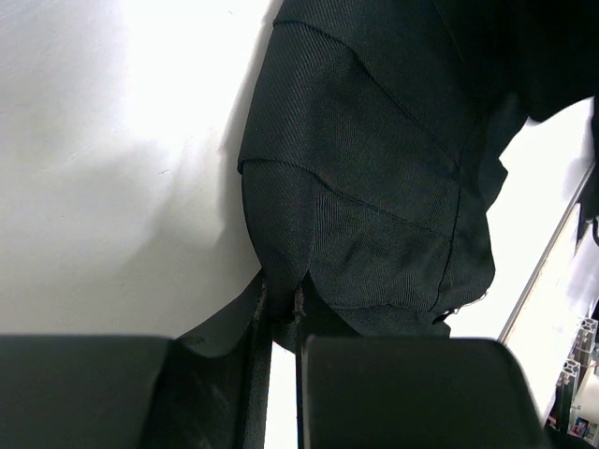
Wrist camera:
Please tell me the depth of the spot at (298, 150) as seen from the camera. [cm] Number only. Answer: 13.0
Please tell me the depth of the spot at (122, 240) as seen from the camera. [cm] Number only. Answer: 11.1
Please tell me the depth of the spot at (471, 100) as seen from the camera. [cm] Number only. Answer: 22.6
Please tell me the depth of the spot at (138, 209) as seen from the camera. [cm] Number only. Answer: 11.2
Please tell me the depth of the spot at (97, 240) as seen from the camera. [cm] Number only. Answer: 10.6
Please tell me the depth of the spot at (421, 140) as seen from the camera. [cm] Number only. Answer: 19.9
is the camera less than 9 centimetres away from the spot at (362, 312) Answer: No.
Please estimate how far the spot at (298, 150) lies from the spot at (122, 240). [cm] Number only. Answer: 6.5
